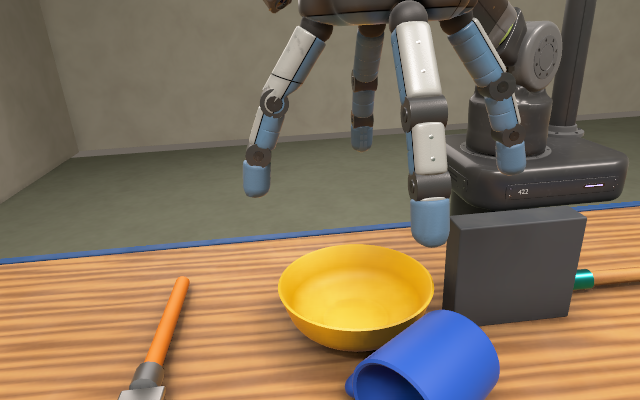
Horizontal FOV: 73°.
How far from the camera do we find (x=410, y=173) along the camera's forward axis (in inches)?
8.13

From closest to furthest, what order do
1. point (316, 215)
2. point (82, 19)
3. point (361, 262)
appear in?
point (361, 262)
point (316, 215)
point (82, 19)

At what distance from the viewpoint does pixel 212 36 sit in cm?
417.5

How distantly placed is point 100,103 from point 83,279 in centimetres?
431.5

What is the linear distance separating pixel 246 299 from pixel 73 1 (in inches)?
177.12

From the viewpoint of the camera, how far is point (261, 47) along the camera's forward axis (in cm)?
425.9

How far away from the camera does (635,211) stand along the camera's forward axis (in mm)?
653

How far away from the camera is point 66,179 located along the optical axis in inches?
140.61

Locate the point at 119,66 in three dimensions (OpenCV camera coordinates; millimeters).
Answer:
(-1933, -1287, 4184)

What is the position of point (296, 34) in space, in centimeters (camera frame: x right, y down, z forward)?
(-1.3, -9.5, 24.8)

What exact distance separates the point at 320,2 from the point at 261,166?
0.330 ft

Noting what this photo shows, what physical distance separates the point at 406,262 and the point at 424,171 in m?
0.277

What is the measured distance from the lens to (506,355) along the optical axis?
39.0cm

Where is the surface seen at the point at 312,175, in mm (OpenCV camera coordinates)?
(-58, -190, 3368)

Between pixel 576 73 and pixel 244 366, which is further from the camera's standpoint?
pixel 576 73

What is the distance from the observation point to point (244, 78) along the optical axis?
4349mm

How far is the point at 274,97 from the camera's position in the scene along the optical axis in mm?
256

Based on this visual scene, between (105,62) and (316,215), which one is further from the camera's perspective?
(105,62)

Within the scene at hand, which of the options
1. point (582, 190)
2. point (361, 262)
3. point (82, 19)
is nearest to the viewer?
point (361, 262)

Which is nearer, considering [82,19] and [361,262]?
[361,262]

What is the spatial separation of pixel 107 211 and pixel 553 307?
2951 mm

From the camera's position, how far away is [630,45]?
4.651m

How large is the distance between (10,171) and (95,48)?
149.9 cm
